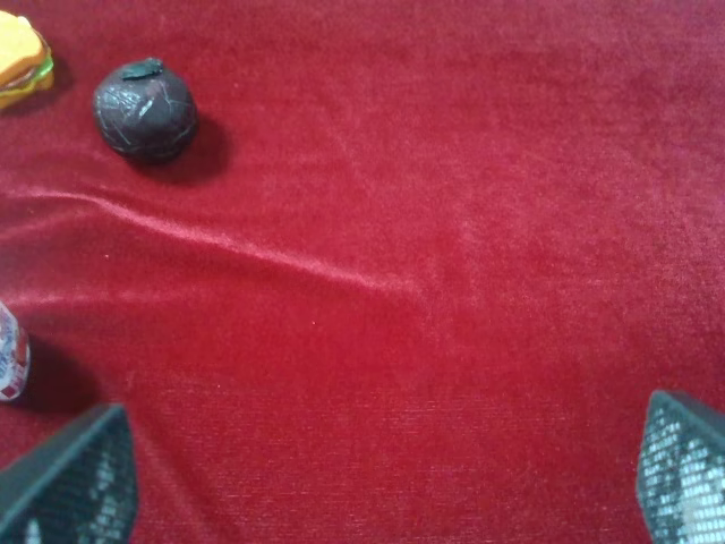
Query: The spot at [536, 186] is how far from the camera in centimetres? Format: JSON
Result: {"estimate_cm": 43.4}
Query: The spot at [698, 230] and the spot at [145, 456]: which of them is farther from the lens? Format: JSON
Result: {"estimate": "spot at [698, 230]"}
Query: what depth is the spot at [307, 415] at
Report lengths in centimetres. Format: JSON
Result: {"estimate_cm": 36.0}
